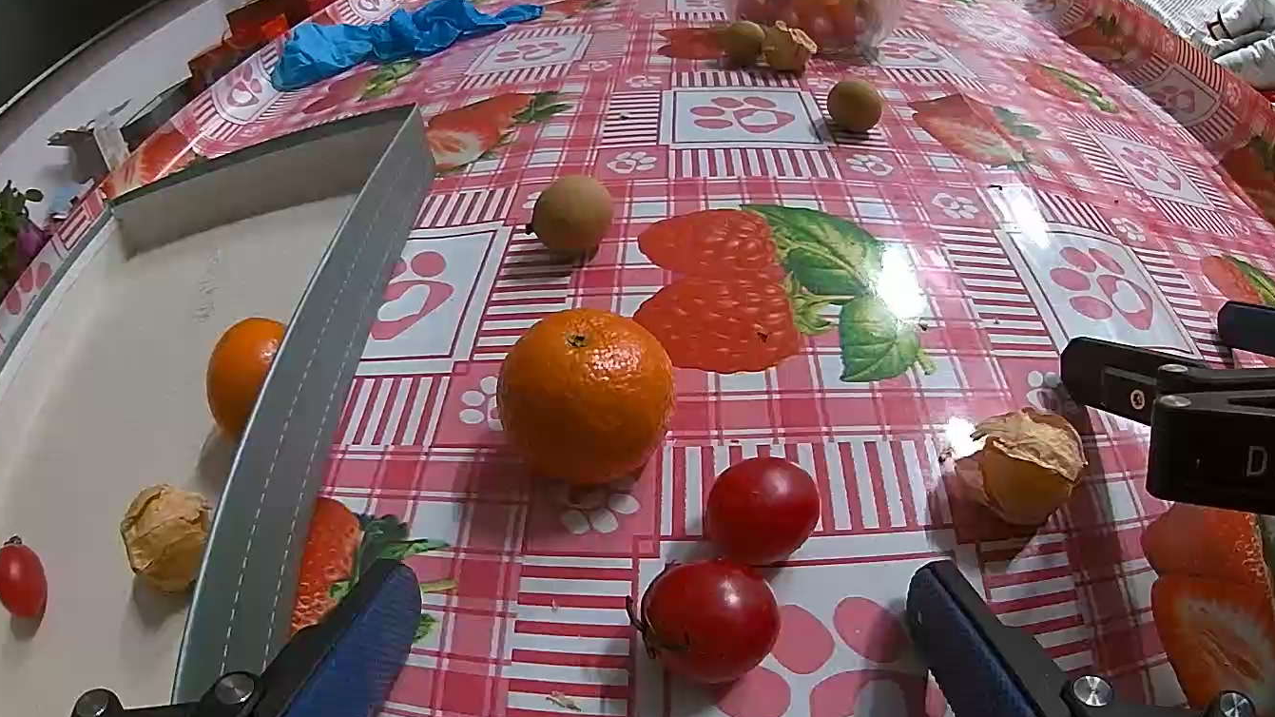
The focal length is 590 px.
The real-world width of the orange located at 585,387 is close to 36 millimetres.
